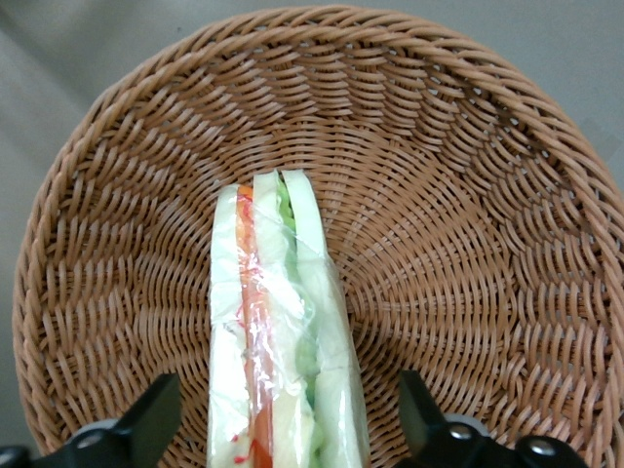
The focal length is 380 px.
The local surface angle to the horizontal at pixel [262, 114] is 55°.
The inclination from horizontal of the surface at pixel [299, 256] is 44°.
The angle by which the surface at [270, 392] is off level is 37°.
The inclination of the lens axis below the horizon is 84°.
